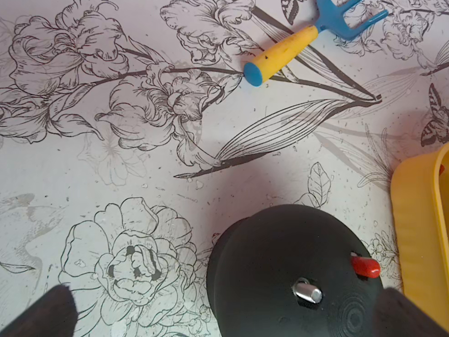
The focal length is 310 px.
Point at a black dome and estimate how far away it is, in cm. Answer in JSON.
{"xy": [277, 327], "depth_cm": 17.2}
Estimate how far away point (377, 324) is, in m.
0.096
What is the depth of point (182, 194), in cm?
27.0
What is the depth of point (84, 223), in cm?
23.9
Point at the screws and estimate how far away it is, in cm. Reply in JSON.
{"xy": [308, 291], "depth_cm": 17.0}
